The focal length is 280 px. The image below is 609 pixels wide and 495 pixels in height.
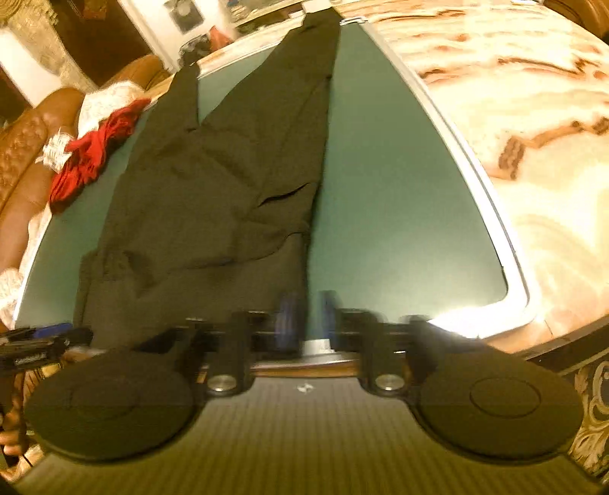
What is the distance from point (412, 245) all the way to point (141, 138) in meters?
0.444

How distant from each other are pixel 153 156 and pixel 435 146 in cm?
32.6

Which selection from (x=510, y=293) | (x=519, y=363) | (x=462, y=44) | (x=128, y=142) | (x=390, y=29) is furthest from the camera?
(x=128, y=142)

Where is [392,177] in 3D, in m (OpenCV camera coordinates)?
(0.057, -0.037, 0.180)

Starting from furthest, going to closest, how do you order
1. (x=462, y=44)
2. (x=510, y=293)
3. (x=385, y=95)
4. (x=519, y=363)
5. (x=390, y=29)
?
(x=390, y=29), (x=462, y=44), (x=385, y=95), (x=510, y=293), (x=519, y=363)

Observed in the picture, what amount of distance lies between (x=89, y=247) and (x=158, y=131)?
0.657 feet

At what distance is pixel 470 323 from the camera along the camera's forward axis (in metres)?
0.114

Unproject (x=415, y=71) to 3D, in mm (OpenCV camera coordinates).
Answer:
(121, -181, 262)

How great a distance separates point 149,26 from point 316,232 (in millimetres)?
2646

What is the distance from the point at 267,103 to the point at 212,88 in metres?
0.195

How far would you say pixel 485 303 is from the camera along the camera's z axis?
11.6cm

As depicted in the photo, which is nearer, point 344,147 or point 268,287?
point 268,287

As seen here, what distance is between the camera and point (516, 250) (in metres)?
0.120

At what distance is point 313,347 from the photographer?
0.428 feet

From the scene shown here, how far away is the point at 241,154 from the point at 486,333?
0.229m

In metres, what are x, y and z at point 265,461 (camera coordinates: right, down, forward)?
(-0.007, 0.038, 0.035)

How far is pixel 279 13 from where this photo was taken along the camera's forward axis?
5.050ft

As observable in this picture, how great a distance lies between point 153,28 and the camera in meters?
1.657

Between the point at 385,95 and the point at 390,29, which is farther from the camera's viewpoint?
the point at 390,29

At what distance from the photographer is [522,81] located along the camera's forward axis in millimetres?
205

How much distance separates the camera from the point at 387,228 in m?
0.161

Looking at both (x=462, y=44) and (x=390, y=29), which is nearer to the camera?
(x=462, y=44)

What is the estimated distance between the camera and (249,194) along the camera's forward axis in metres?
0.207
